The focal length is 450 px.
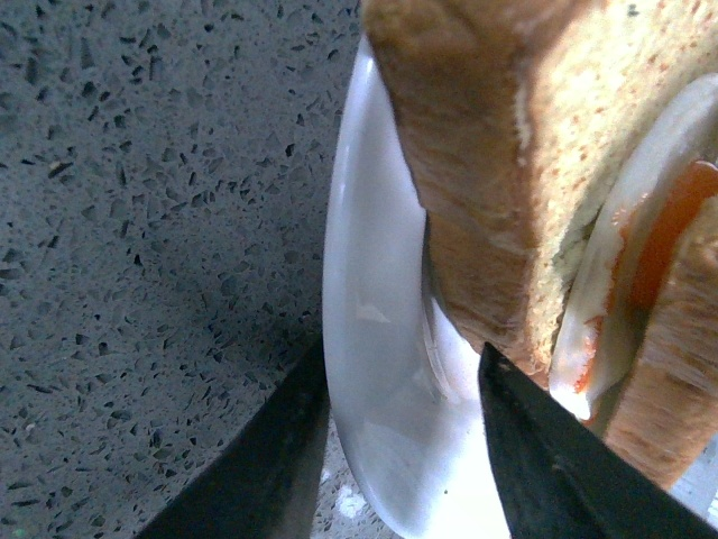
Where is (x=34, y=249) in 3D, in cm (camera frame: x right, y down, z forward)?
(-4.7, -0.4, 6.4)

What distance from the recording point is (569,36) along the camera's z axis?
4.2cm

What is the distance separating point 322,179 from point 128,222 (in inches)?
1.50

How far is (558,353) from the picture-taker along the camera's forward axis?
117mm

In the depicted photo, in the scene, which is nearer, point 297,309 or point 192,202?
point 192,202

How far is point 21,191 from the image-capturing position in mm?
61

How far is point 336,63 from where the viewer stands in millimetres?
86

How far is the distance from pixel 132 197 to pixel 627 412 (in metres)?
0.120

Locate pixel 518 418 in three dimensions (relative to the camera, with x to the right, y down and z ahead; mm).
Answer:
(28, 25, 79)

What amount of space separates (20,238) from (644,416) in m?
0.131

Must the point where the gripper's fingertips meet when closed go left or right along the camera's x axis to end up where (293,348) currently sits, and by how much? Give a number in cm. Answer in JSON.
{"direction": "left", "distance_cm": 2.5}

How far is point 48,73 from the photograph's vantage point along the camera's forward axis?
0.194ft

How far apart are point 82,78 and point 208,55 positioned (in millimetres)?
19

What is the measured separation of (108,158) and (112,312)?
0.025 metres

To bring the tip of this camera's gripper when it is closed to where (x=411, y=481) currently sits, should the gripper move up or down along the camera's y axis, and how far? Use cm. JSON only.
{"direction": "down", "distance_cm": 2.4}

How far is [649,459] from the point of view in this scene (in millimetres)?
119

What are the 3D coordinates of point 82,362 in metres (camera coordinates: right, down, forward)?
(-0.046, 0.014, 0.074)

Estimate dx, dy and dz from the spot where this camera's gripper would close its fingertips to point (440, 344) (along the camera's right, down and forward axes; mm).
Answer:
(9, -2, 5)

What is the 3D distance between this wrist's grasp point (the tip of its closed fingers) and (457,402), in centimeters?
2.8

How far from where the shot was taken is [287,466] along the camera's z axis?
2.54 inches

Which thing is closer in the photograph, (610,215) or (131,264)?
(131,264)

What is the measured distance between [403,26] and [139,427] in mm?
81

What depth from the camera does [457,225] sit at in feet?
0.226

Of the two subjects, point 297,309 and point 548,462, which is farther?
point 297,309

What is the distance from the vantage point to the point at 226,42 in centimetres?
7.2
